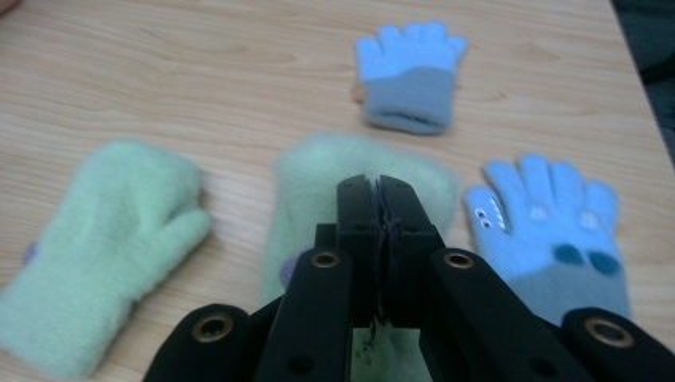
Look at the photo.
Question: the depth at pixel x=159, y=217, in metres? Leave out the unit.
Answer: 0.173

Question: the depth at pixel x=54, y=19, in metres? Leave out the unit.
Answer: 0.301

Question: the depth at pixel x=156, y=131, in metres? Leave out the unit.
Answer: 0.232

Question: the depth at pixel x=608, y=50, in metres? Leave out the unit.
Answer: 0.297

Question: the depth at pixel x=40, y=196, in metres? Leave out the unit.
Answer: 0.201

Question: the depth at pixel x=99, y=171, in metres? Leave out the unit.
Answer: 0.181

